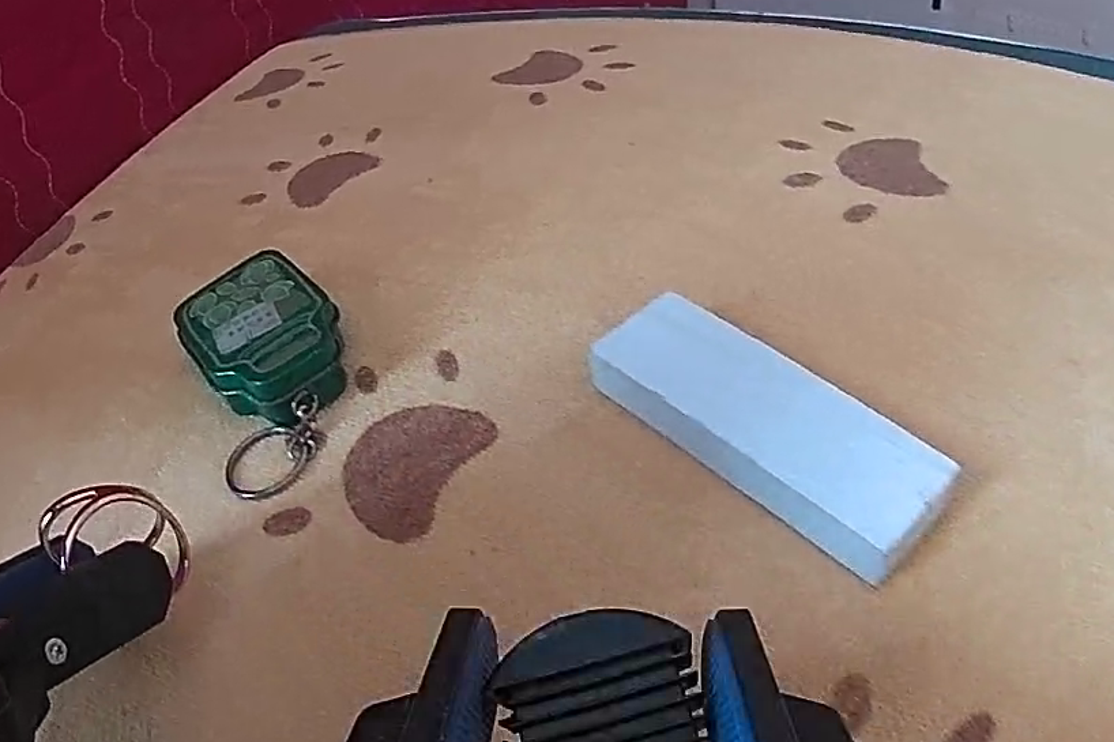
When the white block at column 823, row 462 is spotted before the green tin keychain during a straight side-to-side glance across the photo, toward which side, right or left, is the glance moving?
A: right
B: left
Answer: B
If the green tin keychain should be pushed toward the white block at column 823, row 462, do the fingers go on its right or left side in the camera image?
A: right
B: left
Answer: B
